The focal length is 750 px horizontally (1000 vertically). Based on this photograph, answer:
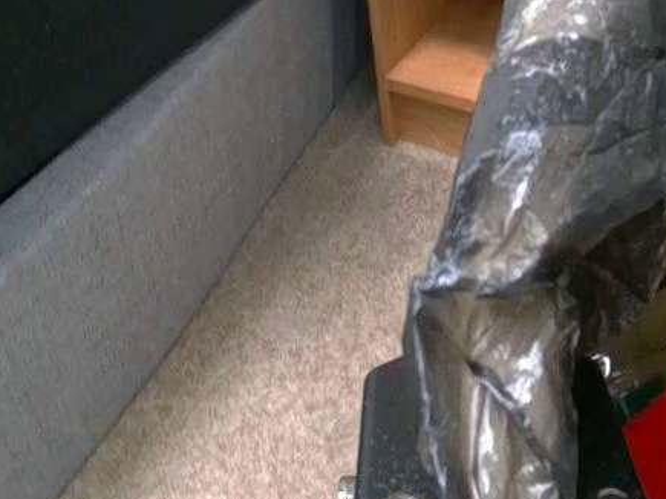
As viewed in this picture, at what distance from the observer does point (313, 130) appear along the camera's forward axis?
29.64 inches

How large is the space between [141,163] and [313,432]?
190mm

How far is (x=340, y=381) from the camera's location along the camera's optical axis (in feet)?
1.957

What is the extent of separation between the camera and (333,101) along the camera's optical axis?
0.777 meters

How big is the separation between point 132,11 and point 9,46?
0.306 feet

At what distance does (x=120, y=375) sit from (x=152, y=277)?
57 mm

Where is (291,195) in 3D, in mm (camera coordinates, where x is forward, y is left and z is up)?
(724, 37, 38)

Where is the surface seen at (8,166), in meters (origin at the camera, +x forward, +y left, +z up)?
(0.450, 0.183, 0.035)

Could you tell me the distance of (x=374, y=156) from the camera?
0.748 m

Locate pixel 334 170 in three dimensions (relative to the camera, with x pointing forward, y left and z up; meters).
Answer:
(0.742, -0.004, 0.057)

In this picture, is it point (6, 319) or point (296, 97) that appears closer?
point (6, 319)

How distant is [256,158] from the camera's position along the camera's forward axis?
0.664 metres

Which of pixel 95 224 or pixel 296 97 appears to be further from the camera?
pixel 296 97

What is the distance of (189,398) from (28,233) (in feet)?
0.582

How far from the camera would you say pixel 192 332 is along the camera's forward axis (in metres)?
0.622

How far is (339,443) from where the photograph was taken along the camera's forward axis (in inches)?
22.12

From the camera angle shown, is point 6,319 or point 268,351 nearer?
point 6,319

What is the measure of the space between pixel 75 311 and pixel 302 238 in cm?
24.4

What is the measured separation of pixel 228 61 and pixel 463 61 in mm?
254

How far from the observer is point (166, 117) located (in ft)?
1.750

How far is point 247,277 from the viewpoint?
2.174 feet
